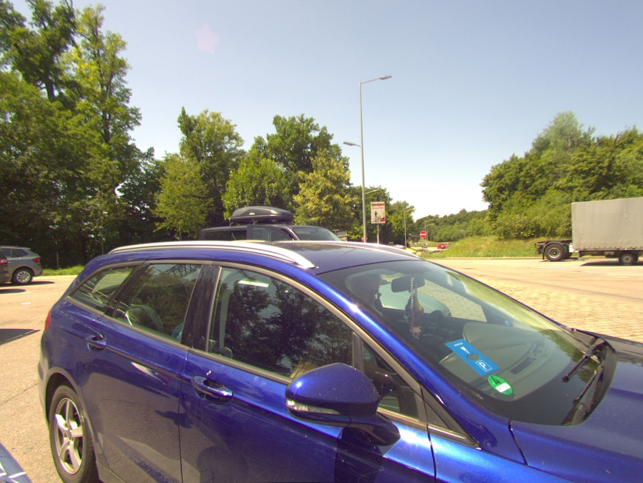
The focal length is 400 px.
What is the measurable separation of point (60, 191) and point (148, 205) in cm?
762

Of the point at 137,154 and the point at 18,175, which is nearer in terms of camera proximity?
the point at 18,175

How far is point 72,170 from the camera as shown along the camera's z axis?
27.8 metres

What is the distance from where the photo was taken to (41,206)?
942 inches

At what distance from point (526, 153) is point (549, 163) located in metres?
3.23

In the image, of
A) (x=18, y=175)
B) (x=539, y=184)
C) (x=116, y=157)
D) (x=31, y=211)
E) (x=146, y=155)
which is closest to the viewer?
(x=31, y=211)

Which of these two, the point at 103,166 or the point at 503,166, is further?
the point at 503,166

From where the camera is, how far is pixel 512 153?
49057 millimetres

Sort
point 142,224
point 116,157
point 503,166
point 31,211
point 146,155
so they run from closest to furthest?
point 31,211
point 116,157
point 142,224
point 146,155
point 503,166

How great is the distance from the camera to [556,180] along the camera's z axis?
47.5 meters

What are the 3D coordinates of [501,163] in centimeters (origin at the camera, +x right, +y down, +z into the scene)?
(2227, -939, 5091)

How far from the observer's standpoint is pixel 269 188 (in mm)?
36390

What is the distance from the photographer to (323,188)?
2409 centimetres

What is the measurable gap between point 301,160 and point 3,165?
173 feet

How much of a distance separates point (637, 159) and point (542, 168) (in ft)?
41.0

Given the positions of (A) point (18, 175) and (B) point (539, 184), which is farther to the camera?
(B) point (539, 184)

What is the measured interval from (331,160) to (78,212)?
18.5m

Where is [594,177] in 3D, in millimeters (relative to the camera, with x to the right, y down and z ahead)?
(24007, -5489, 36592)

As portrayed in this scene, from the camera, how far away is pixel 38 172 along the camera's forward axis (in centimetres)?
2479

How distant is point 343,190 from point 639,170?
29890 millimetres

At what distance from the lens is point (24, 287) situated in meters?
15.0

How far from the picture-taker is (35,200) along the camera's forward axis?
26.1 meters

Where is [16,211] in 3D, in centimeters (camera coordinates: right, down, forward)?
(-1817, -172, 2300)
